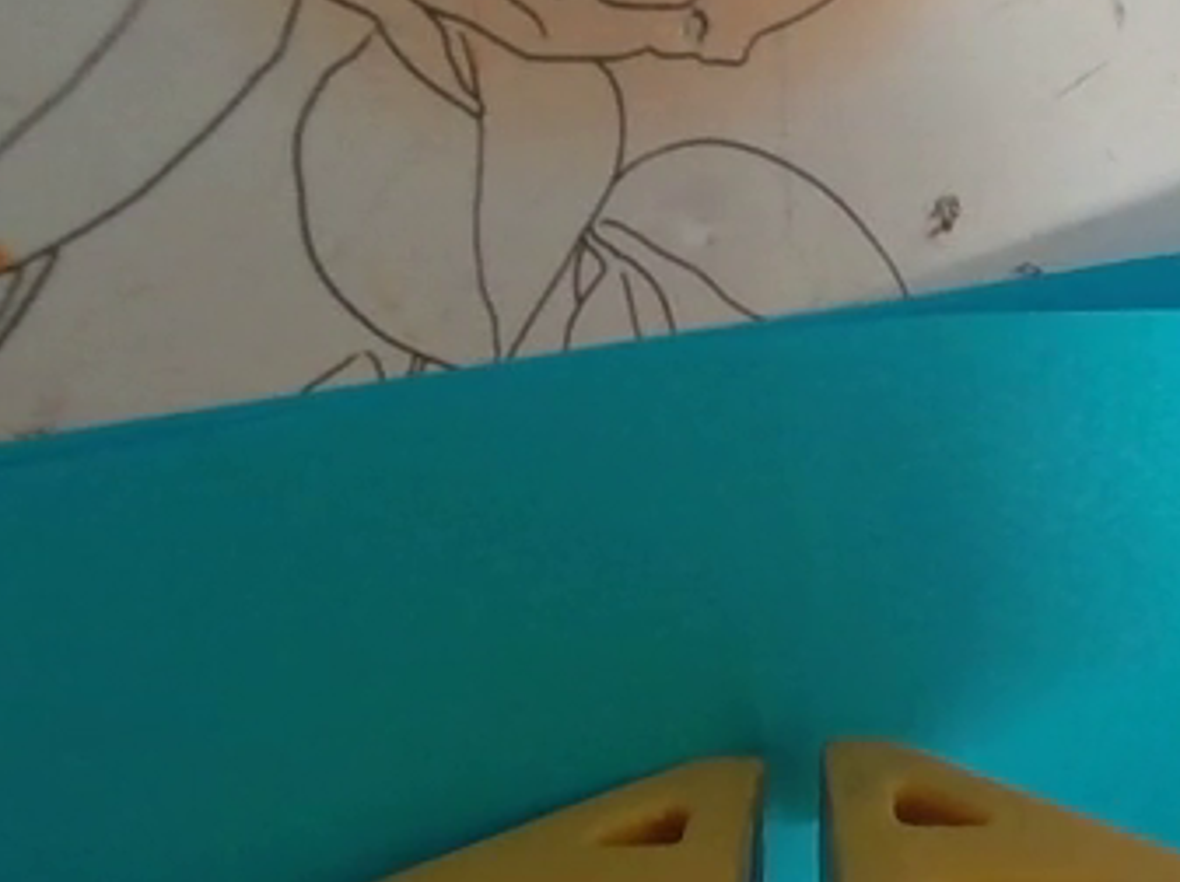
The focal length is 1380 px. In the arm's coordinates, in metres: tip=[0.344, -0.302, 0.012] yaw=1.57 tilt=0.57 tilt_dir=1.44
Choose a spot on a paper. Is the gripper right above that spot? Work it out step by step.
Paper: pixel (197, 670)
Where the gripper would land: (772, 792)
Offset right in the image ≈ -0.032 m
Offset up in the image ≈ 0.030 m
Image right, in the arm's axes = (cos(yaw), sin(yaw)) = (cos(1.57), sin(1.57)) = (0.001, 1.000)
Image up, in the arm's axes = (-sin(yaw), cos(yaw)) = (-1.000, 0.001)
Move = offset right · image right + offset up · image up = -0.032 · (0.001, 1.000) + 0.030 · (-1.000, 0.001) = (-0.030, -0.032) m
Target = tip + move = (0.344, -0.302) + (-0.030, -0.032) = (0.314, -0.334) m
Length of the move = √((-0.030)² + (-0.032)²) = 0.044 m
Lined up (within 0.02 m)? 0.044 ≥ 0.02, so no
